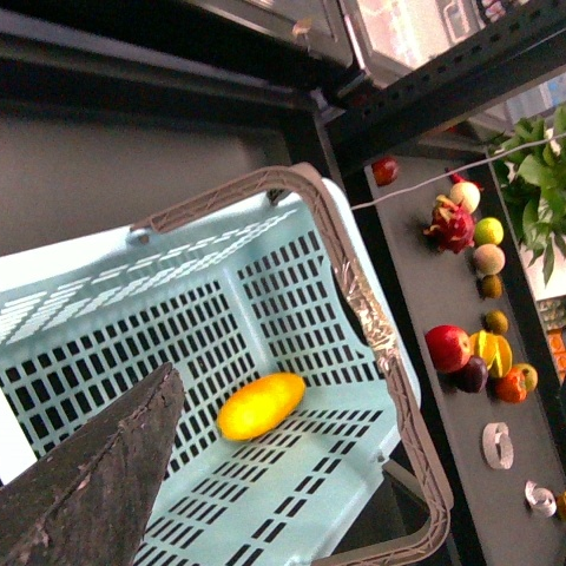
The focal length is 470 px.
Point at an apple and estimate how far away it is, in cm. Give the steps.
Location: (448, 342)
Edges: (444, 325), (455, 370)
Span in the image = sqrt((455 - 444)^2 + (370 - 325)^2) = 46 px
Physical span ≈ 9.3 cm
Depth = focal length * physical span / span in the image = 470 * 9.3 / 46 = 95.0 cm
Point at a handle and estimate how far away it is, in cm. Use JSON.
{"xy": [302, 179], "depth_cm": 30.1}
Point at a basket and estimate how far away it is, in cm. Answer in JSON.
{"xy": [218, 288], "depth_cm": 62.1}
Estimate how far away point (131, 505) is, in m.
0.08
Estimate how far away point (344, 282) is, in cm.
29.6
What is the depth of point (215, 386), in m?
0.58
